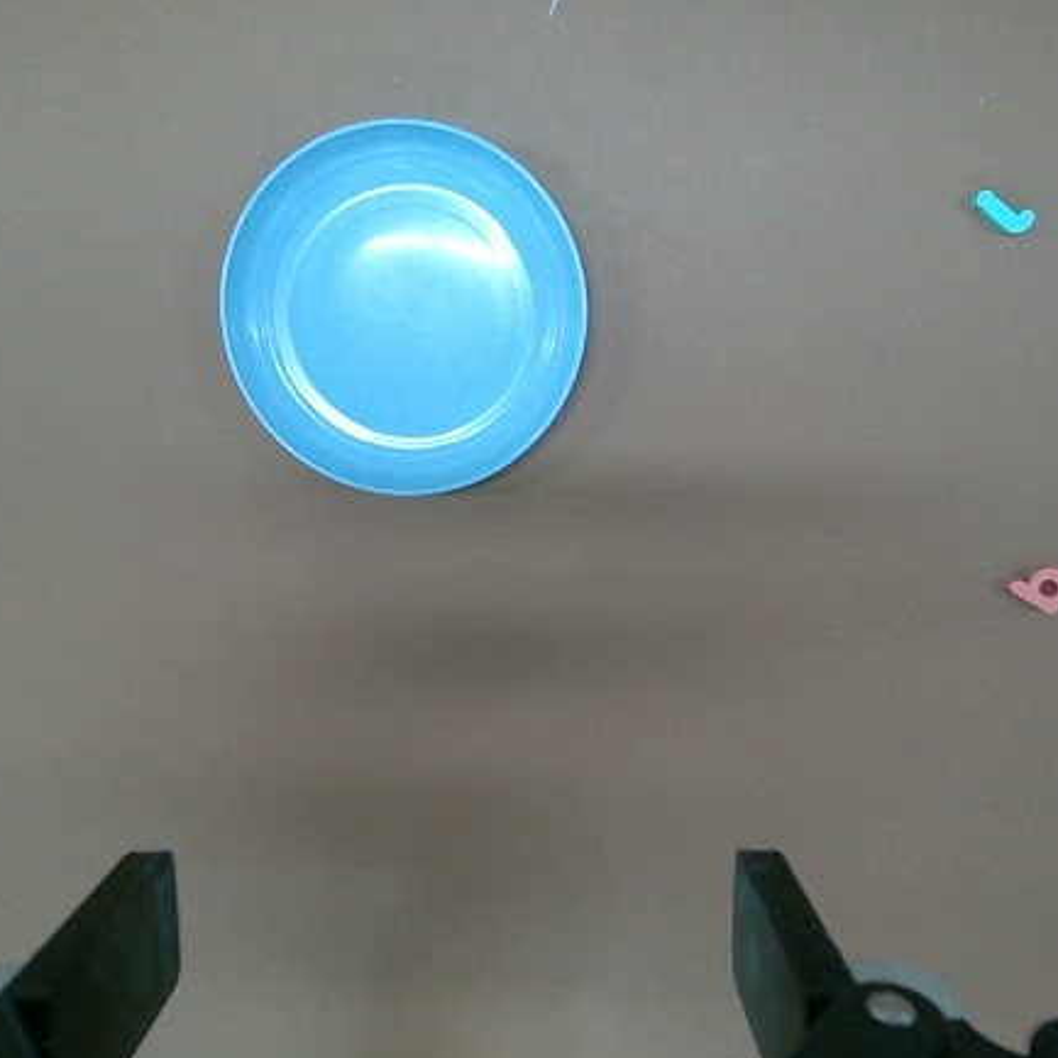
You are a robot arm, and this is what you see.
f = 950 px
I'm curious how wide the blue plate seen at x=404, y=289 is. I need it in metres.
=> 0.196 metres
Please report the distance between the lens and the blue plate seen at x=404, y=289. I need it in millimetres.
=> 522 millimetres
